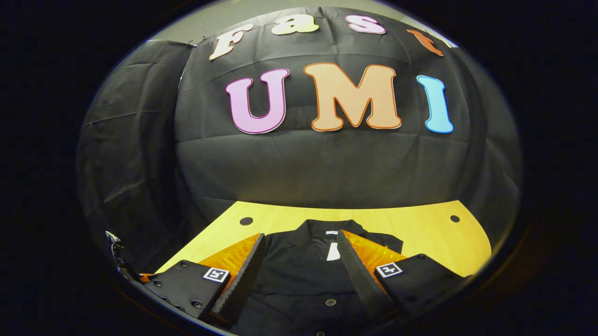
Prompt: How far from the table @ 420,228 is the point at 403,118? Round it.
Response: 46 cm

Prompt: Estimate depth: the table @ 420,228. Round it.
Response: 38 cm

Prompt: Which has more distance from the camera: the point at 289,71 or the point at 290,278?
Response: the point at 289,71

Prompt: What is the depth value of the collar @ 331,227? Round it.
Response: 49 cm

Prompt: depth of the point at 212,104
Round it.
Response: 58 cm

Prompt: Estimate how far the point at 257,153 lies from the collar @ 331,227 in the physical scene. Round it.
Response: 45 cm

